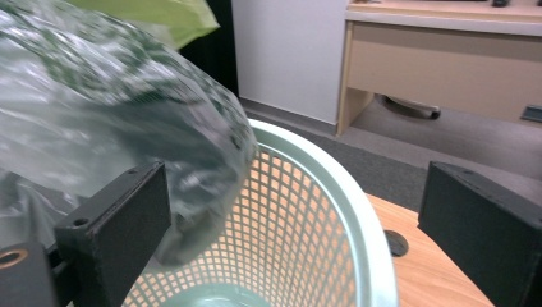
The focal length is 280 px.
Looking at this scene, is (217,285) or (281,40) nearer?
(217,285)

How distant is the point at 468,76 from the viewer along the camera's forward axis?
1.18m

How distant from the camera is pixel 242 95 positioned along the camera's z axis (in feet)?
6.66

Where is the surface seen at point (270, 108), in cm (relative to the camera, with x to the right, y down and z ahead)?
(0.0, -31.4, 194.6)

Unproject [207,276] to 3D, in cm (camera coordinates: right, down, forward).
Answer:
(-6.9, 13.6, 30.4)

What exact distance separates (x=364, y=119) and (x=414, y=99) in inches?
19.53

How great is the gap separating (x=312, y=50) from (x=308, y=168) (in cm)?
145.8

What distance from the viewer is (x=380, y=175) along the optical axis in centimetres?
141.1

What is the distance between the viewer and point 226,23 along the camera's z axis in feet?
4.74

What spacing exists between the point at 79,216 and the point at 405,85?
5.017ft

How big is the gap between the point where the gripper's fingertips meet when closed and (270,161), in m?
0.12

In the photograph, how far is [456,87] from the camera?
1232 mm

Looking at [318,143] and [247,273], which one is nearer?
[247,273]

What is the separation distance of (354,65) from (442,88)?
0.44m

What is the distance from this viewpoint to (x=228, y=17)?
142.4 centimetres

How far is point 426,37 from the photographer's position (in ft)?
3.96

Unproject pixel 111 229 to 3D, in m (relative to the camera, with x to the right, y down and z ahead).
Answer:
(-0.036, 0.017, 0.063)

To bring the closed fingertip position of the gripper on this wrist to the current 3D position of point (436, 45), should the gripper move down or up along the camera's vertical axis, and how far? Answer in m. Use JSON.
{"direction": "up", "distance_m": 0.474}

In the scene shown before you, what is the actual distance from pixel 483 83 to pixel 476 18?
0.27 m

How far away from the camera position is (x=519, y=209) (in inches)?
2.50

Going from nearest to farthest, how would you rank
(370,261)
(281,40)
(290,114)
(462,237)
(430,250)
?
(462,237) → (370,261) → (430,250) → (281,40) → (290,114)

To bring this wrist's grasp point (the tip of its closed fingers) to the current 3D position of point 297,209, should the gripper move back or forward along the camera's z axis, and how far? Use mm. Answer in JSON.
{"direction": "forward", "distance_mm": 112}

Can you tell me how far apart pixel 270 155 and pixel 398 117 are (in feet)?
6.10

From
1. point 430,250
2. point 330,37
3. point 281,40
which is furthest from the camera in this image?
point 281,40

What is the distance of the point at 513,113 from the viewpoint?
115.0cm

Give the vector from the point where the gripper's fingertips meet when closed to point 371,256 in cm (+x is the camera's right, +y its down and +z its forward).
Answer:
(3.9, 4.3, 2.0)
